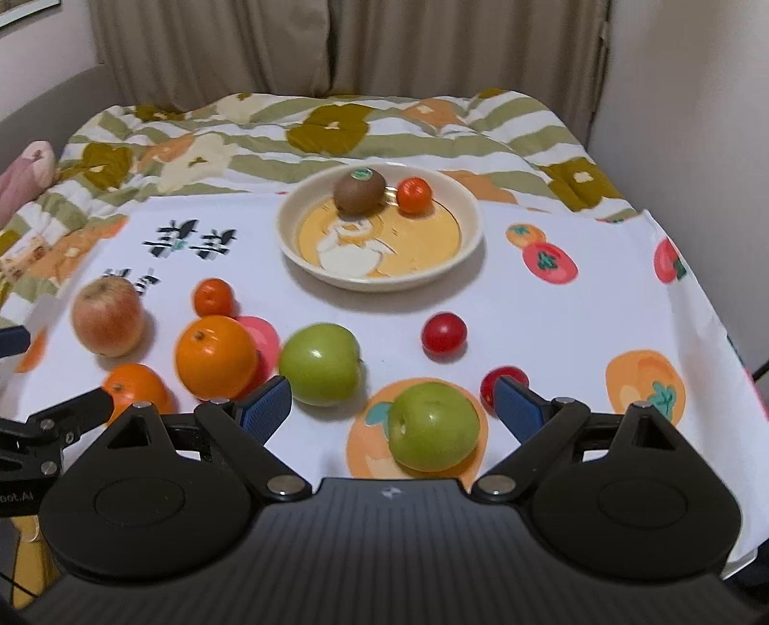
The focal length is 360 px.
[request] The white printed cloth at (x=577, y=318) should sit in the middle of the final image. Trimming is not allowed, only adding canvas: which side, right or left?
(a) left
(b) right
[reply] (b) right
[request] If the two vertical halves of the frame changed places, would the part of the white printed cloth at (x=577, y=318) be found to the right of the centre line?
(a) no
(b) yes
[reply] (a) no
